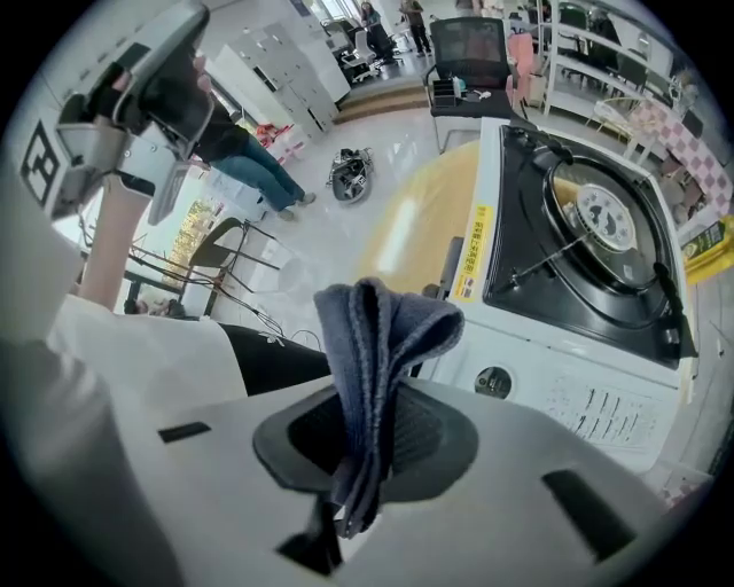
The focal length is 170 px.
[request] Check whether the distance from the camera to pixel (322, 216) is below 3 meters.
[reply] Yes.
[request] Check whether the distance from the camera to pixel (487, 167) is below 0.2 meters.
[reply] Yes.
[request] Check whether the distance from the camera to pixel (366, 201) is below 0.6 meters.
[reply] No.
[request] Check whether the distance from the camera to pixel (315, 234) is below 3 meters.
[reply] Yes.
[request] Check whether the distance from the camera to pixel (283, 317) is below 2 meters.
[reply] Yes.
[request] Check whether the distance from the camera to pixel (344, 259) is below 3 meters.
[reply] Yes.
